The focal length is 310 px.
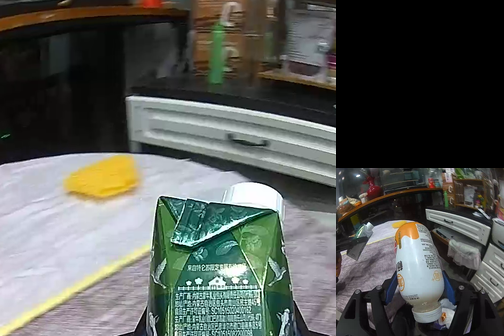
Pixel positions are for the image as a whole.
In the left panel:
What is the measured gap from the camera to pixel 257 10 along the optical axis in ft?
2.93

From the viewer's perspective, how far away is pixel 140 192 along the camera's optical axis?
0.40m

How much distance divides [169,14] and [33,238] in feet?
3.08

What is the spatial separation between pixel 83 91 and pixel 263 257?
154.9cm

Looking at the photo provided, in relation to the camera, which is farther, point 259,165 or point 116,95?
point 116,95

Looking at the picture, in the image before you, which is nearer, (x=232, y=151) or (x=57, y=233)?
(x=57, y=233)

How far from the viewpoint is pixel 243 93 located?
796 mm

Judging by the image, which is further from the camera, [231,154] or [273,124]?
[231,154]

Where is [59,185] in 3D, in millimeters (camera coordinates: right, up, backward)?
(-163, -20, -437)

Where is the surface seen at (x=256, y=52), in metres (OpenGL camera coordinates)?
(0.272, 0.396, -0.942)

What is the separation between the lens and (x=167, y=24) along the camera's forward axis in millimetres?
1202

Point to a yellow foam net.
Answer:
[102, 181]

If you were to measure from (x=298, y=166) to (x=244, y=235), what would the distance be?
694mm

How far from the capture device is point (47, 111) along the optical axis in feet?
5.09

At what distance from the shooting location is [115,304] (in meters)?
0.23

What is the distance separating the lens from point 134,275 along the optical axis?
0.868ft

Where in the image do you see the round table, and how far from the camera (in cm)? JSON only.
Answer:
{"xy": [47, 295], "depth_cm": 24.6}

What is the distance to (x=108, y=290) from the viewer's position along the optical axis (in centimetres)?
25.0

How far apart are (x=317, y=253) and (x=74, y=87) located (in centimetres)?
150.1
